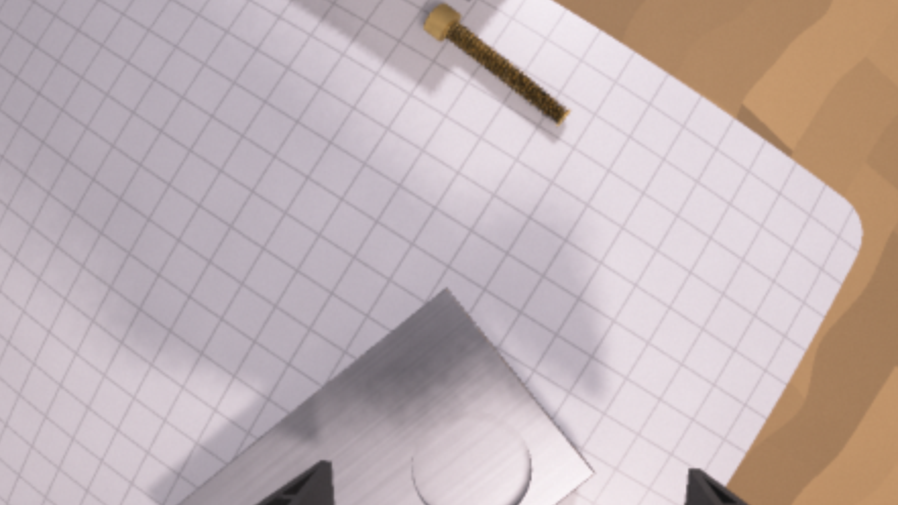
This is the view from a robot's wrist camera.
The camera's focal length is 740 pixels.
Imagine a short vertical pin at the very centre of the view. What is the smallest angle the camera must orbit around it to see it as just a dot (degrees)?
4 degrees
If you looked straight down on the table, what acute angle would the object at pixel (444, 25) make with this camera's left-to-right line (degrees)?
40 degrees
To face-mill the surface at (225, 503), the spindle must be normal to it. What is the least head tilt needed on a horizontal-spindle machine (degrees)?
90 degrees
